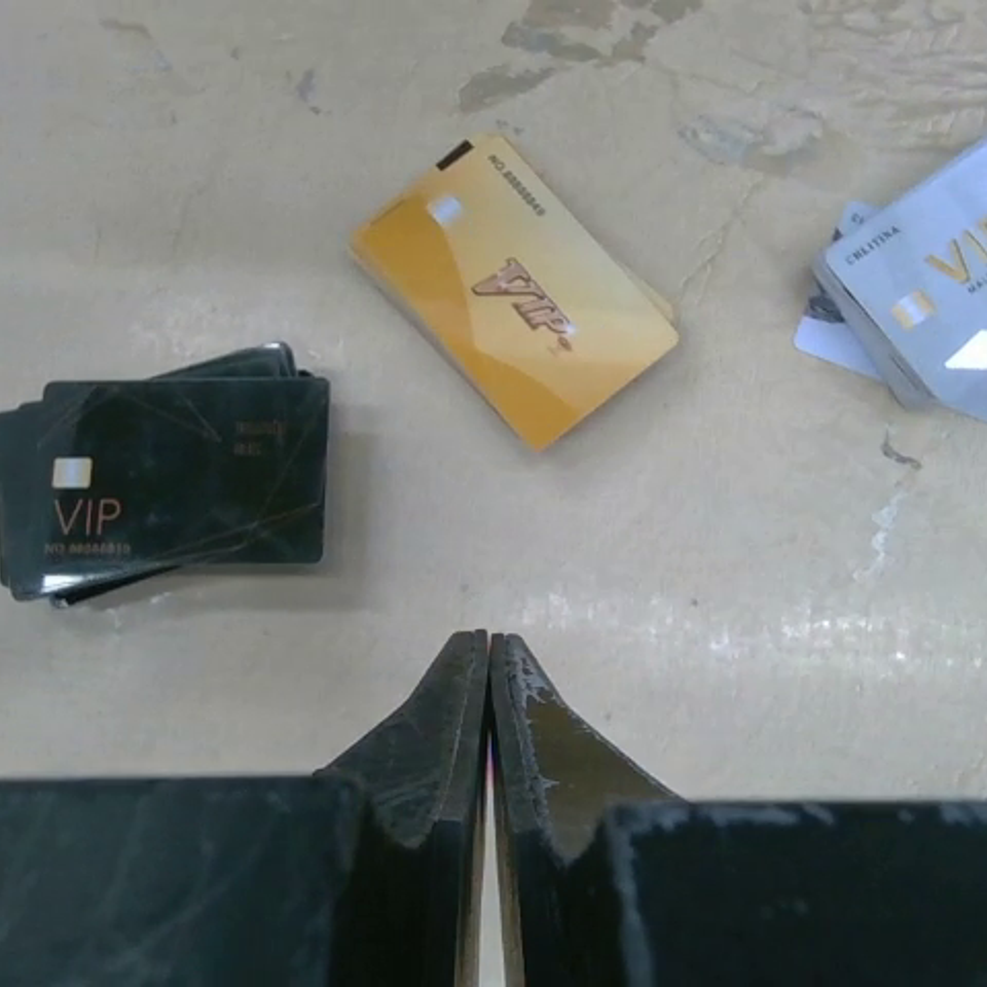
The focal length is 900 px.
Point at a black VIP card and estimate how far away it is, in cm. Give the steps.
Pixel: (167, 471)
Edge pixels: (8, 492), (324, 471)
Span in the image = √((324 − 8)² + (492 − 471)²) = 317 px
Actual span ≈ 9.2 cm
Depth = focal length × actual span ÷ span in the image = 900 × 9.2 ÷ 317 = 26.1 cm
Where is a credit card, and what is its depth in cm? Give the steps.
Pixel: (547, 327)
Edge pixels: (418, 181), (612, 393)
Span in the image = √((612 − 418)² + (393 − 181)²) = 287 px
Actual span ≈ 8.7 cm
Depth = focal length × actual span ÷ span in the image = 900 × 8.7 ÷ 287 = 27.3 cm
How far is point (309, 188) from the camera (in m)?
0.295
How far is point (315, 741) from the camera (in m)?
0.264
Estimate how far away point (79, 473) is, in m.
0.255
